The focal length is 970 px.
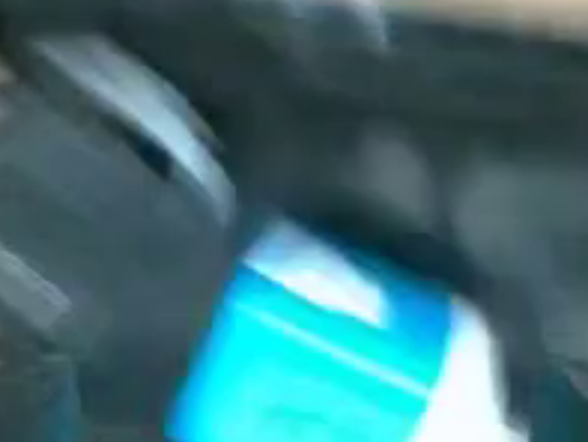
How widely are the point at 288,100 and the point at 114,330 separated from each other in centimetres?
5.6

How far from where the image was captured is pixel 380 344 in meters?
0.158

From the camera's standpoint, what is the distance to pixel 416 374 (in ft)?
0.511

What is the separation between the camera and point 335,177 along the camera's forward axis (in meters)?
0.168

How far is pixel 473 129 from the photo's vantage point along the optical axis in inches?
6.37

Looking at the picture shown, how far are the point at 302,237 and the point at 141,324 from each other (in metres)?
0.036

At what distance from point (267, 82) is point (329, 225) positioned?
1.08 inches

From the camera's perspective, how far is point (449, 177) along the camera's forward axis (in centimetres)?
16.5

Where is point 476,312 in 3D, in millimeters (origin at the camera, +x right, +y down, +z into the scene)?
(31, 16, 171)

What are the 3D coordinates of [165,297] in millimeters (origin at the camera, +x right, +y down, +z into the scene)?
(-24, 14, 179)

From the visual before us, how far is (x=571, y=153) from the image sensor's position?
16.0 centimetres

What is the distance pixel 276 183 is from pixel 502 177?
38 millimetres

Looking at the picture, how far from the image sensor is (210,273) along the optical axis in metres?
0.177

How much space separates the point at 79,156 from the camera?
0.172m

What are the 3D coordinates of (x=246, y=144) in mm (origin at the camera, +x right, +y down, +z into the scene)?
(-9, -13, 168)

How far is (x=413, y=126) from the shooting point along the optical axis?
0.163 metres

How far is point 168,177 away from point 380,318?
44 mm
